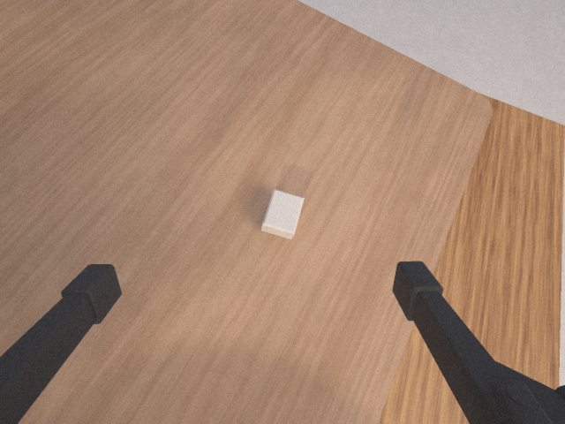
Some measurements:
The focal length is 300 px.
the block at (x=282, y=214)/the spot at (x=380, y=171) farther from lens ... The spot at (x=380, y=171)
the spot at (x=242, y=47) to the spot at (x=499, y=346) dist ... 274 mm
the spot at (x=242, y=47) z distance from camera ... 236 mm
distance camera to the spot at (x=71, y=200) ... 180 mm
